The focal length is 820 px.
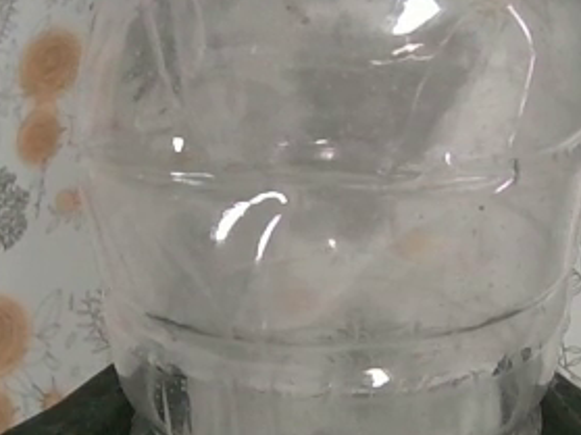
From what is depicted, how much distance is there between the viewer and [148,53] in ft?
0.284

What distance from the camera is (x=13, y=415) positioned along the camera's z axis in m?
0.407

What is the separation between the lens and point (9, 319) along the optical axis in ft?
1.381

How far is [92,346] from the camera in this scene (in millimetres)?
399

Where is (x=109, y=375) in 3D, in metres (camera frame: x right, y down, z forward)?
(-0.028, 0.024, 0.126)

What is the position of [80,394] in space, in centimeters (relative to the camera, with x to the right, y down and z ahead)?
(-3.0, 2.6, 11.9)

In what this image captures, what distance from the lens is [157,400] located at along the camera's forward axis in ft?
0.298

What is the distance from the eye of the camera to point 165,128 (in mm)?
84

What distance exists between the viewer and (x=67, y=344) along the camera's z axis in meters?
0.404

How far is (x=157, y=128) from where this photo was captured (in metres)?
0.085

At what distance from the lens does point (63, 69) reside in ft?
1.459
